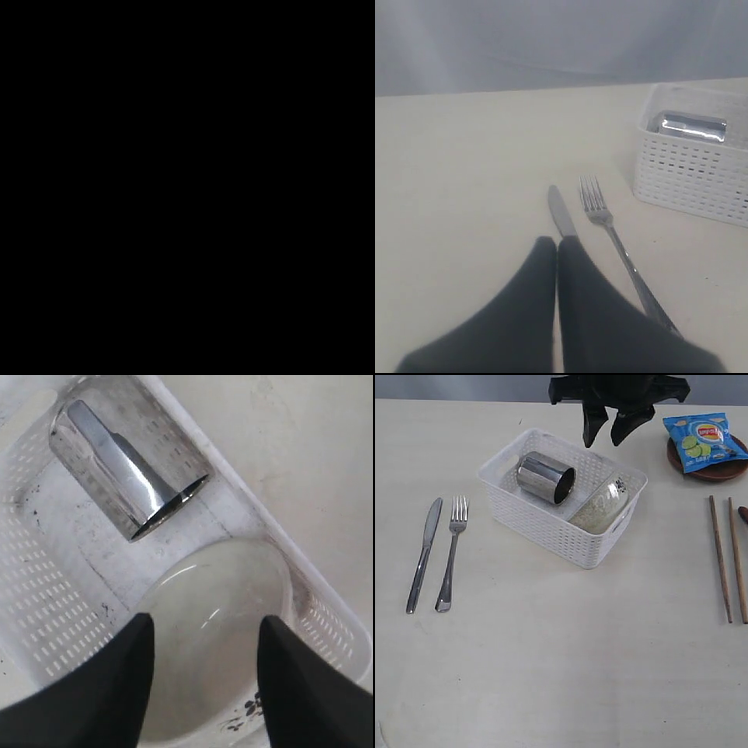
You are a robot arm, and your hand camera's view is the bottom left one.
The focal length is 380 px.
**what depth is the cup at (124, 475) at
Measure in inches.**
7.9

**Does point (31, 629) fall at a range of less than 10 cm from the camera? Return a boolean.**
False

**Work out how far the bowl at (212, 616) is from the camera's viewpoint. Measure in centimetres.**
25.0

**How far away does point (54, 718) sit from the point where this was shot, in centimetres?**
6.3

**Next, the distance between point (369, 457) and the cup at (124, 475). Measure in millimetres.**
153

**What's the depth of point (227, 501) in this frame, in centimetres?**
25.3

